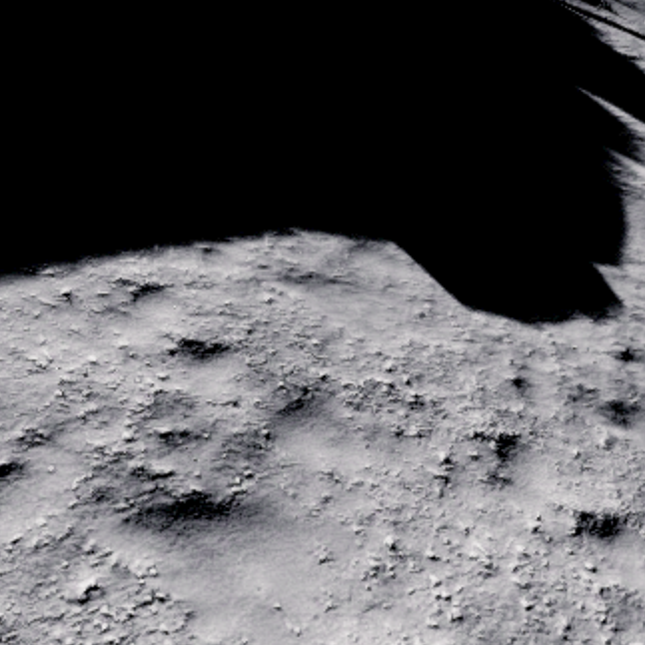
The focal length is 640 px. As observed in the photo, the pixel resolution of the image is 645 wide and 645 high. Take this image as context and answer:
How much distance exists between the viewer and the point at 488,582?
5.29 m

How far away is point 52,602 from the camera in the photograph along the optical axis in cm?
393

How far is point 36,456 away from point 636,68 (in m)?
31.4

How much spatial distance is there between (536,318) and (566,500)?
3.74 m

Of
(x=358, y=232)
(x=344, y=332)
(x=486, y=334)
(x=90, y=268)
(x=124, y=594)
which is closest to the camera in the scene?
(x=124, y=594)

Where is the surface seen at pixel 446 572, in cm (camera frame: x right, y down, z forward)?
(94, 197, 523)

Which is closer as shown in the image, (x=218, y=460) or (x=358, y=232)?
(x=218, y=460)

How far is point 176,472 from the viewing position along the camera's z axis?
5.06 metres

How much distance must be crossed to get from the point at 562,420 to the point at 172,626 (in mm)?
5167

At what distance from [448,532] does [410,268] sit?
15.7ft

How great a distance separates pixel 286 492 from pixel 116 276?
317 centimetres

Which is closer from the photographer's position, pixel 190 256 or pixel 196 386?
pixel 196 386

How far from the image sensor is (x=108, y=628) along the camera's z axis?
394cm

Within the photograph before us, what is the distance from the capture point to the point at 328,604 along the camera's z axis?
463 cm

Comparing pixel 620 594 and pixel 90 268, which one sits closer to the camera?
pixel 620 594

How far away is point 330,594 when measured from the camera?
4.70 m

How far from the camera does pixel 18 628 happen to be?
3.74 metres

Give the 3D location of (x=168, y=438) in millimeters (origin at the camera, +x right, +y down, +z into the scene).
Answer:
(-1321, 972, 5309)

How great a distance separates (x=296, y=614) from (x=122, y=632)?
1.19 metres

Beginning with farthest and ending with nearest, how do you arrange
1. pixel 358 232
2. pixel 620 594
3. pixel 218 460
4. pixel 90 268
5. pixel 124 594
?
pixel 358 232 → pixel 90 268 → pixel 620 594 → pixel 218 460 → pixel 124 594

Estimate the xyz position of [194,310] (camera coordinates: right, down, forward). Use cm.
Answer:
(-143, -13, 687)

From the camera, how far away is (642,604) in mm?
5715

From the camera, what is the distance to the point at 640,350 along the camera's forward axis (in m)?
9.99
